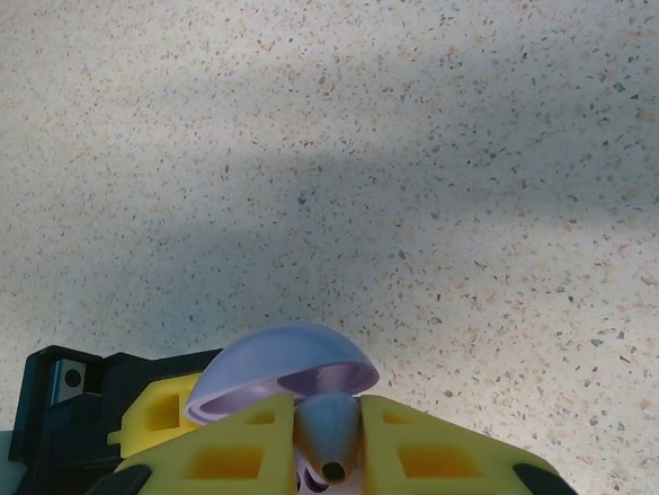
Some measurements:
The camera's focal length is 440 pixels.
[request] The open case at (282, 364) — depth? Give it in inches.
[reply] 3.7 inches
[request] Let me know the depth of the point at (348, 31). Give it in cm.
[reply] 26.4 centimetres
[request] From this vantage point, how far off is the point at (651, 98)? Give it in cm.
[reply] 19.2 centimetres
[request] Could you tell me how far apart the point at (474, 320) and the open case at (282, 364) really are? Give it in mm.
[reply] 148 millimetres
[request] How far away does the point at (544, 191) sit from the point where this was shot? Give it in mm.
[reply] 208 millimetres
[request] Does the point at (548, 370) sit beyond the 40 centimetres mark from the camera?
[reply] Nope
